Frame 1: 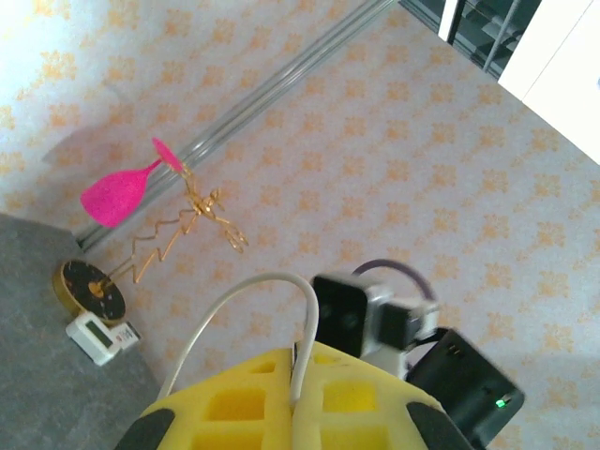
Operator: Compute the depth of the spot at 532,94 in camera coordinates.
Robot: roughly 222.3 cm
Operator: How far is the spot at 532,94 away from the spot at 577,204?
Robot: roughly 193.6 cm
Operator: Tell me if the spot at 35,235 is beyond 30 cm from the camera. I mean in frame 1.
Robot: yes
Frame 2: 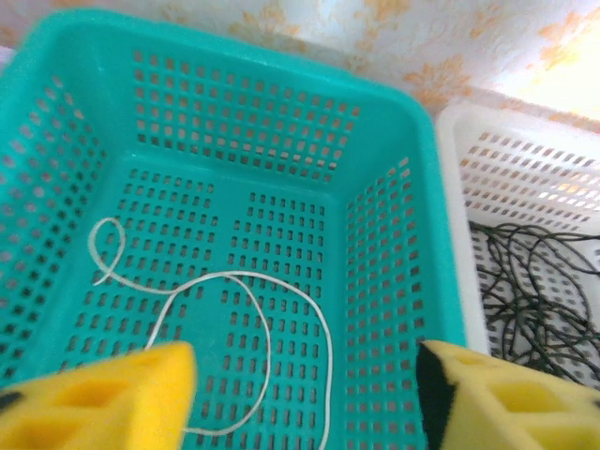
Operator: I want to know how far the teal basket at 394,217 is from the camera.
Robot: roughly 25.8 cm
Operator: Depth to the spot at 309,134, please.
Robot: roughly 29.3 cm
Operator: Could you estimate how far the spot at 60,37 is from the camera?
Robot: roughly 21.8 cm
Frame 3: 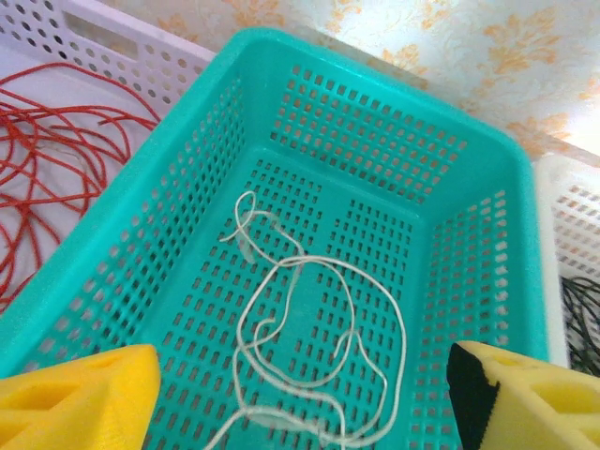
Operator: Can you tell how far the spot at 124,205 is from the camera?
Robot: roughly 19.1 cm
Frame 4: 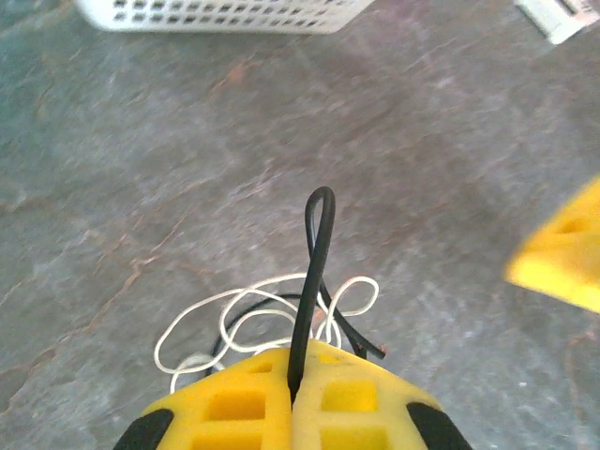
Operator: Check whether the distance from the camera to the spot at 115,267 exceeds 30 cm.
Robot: no
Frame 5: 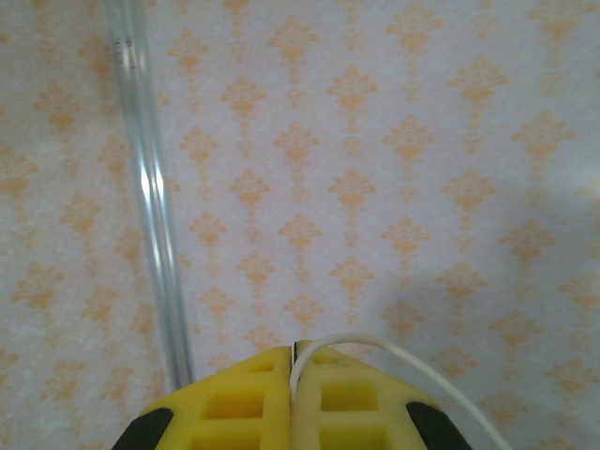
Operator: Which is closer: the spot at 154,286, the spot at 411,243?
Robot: the spot at 411,243
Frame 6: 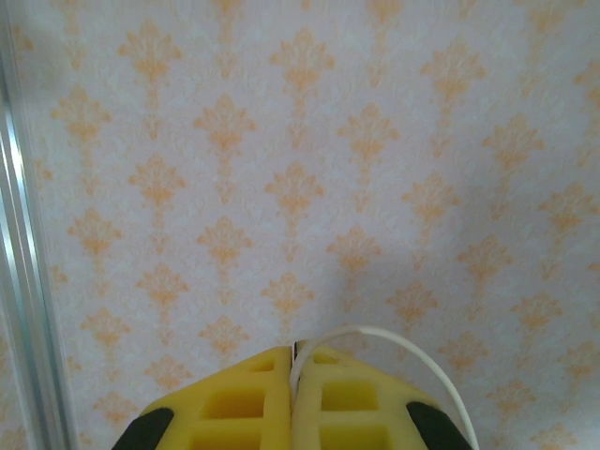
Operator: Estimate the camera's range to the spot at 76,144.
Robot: roughly 37.2 cm
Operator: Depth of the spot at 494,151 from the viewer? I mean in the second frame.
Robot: roughly 31.0 cm
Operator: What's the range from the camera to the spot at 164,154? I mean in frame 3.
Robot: roughly 21.4 cm
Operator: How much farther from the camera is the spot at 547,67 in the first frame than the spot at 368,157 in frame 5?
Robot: 157.1 cm
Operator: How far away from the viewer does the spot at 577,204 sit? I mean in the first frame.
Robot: roughly 69.1 cm
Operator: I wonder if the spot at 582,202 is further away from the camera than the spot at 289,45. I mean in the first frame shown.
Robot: no
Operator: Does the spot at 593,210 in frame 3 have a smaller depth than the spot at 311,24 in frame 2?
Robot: no
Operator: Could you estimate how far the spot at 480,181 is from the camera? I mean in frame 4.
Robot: roughly 32.2 cm
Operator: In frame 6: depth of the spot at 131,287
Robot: roughly 42.4 cm
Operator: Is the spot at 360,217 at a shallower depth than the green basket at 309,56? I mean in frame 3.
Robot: no
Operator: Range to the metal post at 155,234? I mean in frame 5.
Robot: roughly 55.3 cm
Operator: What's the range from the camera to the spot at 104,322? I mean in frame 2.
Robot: roughly 24.2 cm
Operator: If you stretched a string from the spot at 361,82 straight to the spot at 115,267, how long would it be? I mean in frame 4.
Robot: roughly 23.6 cm
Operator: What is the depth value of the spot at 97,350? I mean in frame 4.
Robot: roughly 18.0 cm
